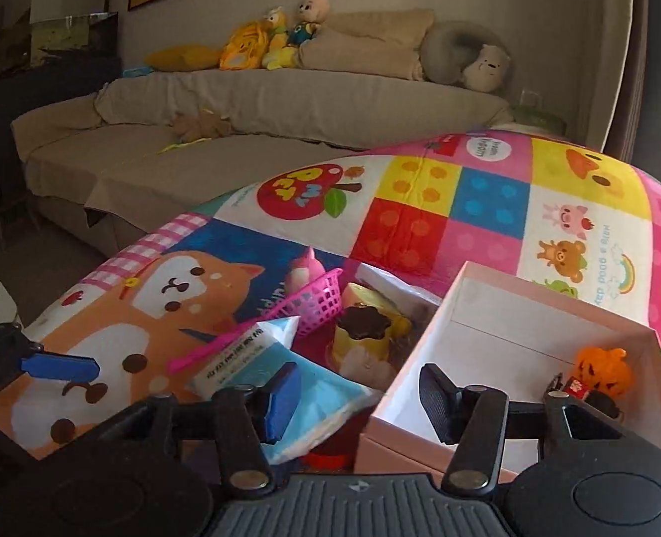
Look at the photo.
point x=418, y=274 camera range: 16.7 inches
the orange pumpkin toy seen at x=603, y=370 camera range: 9.5 inches
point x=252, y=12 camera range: 57.5 inches
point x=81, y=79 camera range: 69.4 inches
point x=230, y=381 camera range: 8.1 inches
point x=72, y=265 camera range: 51.5 inches
